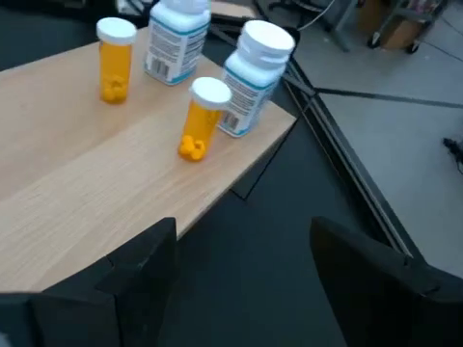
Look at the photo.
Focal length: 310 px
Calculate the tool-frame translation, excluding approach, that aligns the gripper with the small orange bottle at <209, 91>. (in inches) To center the small orange bottle at <209, 91> on the tool axis, the gripper moves 0.5 in to the left and 1.4 in up.
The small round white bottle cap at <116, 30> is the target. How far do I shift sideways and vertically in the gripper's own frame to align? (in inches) Go 3.1 in to the left and 2.9 in up.
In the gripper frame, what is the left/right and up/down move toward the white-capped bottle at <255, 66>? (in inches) In the end effector's frame, pointing the fingers straight at the white-capped bottle at <255, 66> calls for a shift of 0.8 in to the right and 2.0 in up.
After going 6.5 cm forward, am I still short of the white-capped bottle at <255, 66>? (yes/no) yes
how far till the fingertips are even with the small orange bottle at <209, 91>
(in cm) Looks like 11.1 cm.
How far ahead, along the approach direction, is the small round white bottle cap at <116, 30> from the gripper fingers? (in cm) 14.2 cm from the fingertips.
